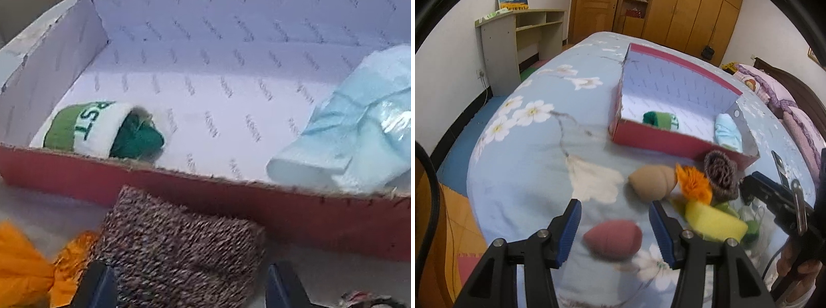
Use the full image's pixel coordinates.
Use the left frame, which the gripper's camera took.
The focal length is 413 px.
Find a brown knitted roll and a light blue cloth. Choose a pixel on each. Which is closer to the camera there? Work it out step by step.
Brown knitted roll: pixel (185, 272), depth ≈ 14.7 cm
Light blue cloth: pixel (365, 118), depth ≈ 18.6 cm
Depths: 14.7 < 18.6
Answer: brown knitted roll
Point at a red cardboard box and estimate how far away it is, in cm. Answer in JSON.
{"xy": [212, 192], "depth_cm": 17.3}
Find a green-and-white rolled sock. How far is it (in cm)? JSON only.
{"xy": [98, 131], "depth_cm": 21.9}
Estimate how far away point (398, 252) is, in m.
0.17
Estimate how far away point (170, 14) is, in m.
0.31
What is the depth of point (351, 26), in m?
0.26
